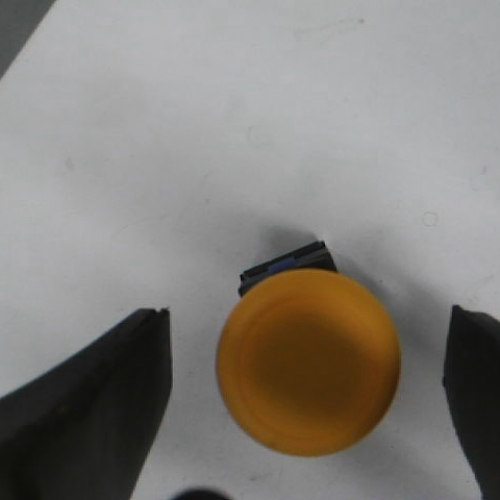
What's the range from the camera to the yellow button, in cm?
10.4 cm.
Quick check: width of the yellow button, in cm?
3.8 cm.
